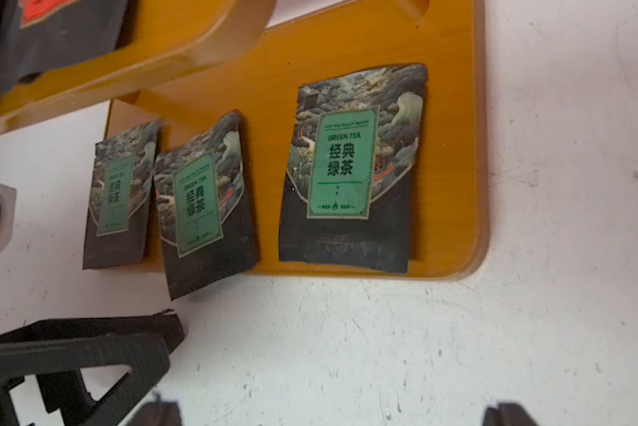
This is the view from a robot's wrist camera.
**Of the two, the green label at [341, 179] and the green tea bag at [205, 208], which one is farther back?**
the green tea bag

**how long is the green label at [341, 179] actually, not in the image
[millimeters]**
49 millimeters

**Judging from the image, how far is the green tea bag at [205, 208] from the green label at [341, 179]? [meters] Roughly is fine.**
0.09 meters

